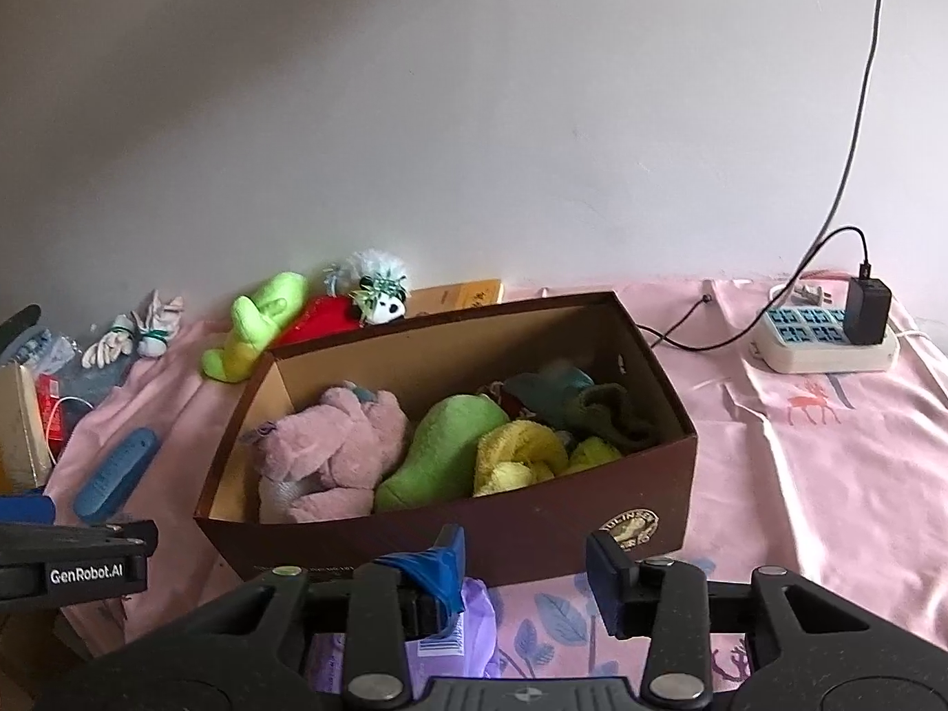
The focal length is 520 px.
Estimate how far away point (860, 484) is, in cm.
36.7
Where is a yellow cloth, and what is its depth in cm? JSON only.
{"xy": [528, 440], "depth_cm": 36.1}
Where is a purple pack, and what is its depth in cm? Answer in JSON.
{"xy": [467, 652], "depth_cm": 25.2}
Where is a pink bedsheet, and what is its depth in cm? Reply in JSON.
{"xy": [883, 487], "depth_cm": 35.9}
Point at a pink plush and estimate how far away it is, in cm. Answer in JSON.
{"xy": [348, 440], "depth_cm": 32.6}
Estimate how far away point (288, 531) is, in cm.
26.5
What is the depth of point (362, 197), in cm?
62.3
